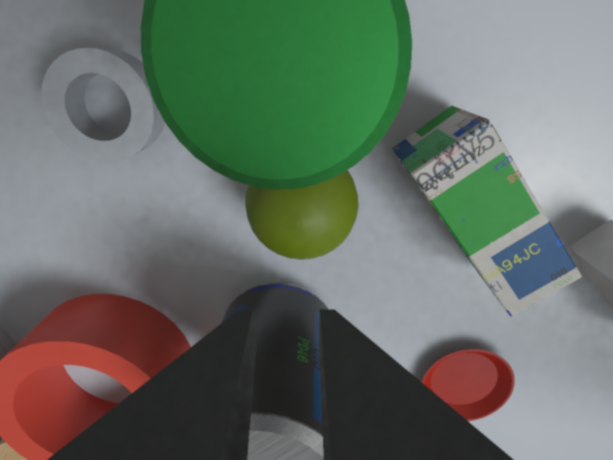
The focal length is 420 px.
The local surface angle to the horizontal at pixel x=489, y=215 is 0 deg.
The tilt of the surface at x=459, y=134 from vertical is 1 deg.
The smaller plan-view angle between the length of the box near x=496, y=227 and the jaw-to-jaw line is 53 deg.
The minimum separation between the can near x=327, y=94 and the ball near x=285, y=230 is 0.7 centimetres.
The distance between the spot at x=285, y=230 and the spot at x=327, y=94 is 9.3 centimetres.
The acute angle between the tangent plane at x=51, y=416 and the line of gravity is 0 deg.
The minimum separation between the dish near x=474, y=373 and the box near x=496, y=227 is 5.4 centimetres.
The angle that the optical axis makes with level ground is 67 deg.
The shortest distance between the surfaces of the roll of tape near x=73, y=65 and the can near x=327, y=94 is 3.9 centimetres.
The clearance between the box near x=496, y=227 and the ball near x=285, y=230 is 2.4 centimetres.
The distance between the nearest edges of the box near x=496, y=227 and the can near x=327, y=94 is 3.5 centimetres.
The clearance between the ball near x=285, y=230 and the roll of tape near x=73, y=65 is 5.4 centimetres.
